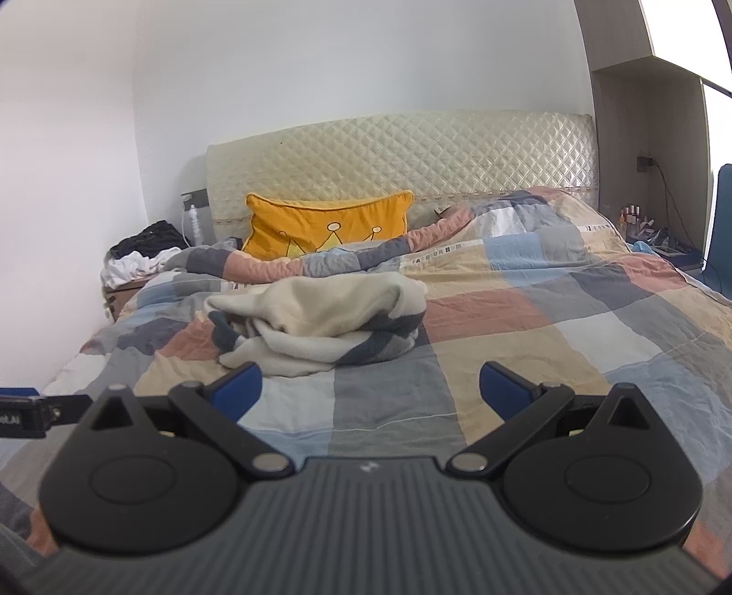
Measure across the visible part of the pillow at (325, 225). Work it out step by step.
Real span: about 59.7 cm
Opposite edges: (251, 226), (406, 224)
Span in pixels = sqrt((406 - 251)^2 + (226 - 224)^2) = 155 px
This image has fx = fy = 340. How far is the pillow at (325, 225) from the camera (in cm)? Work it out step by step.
Distance from the camera = focal length * real span / span in pixels = 340 * 59.7 / 155 = 131.0 cm
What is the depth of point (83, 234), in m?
1.049
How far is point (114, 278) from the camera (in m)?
1.121
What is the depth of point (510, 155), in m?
1.290
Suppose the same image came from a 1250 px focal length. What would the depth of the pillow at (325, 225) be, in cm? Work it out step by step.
Distance from the camera = focal length * real span / span in pixels = 1250 * 59.7 / 155 = 481.5 cm
